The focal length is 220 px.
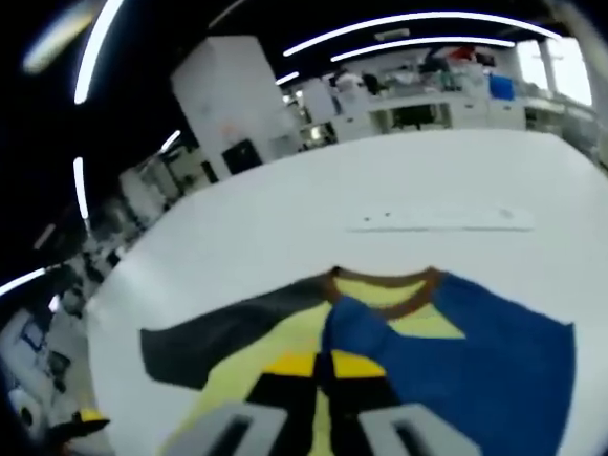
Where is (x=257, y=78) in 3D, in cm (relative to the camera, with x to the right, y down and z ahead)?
(-65.8, -204.9, 244.5)

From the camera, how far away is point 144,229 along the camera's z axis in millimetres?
4146

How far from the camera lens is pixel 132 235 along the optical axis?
389.5 cm

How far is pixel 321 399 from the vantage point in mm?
148

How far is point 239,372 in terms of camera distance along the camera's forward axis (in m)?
0.20

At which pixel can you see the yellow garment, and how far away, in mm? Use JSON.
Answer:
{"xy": [387, 292], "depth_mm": 219}

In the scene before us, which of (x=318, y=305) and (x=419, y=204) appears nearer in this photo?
(x=318, y=305)

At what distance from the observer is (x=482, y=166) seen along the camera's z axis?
1.173ft

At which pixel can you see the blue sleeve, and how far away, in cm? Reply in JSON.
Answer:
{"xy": [465, 371], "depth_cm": 11.1}

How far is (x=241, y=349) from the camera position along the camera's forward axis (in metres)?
0.23

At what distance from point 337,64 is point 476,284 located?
6.54m

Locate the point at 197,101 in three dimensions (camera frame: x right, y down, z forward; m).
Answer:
(-1.410, -1.700, 2.314)

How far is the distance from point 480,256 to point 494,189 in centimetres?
18.8

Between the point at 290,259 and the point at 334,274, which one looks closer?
the point at 334,274

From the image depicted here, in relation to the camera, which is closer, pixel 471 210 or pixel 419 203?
pixel 471 210

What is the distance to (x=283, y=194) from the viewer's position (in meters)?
0.62

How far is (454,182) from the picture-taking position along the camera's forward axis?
1.143 ft

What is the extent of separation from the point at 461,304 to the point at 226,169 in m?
2.98

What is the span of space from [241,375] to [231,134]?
2.78m
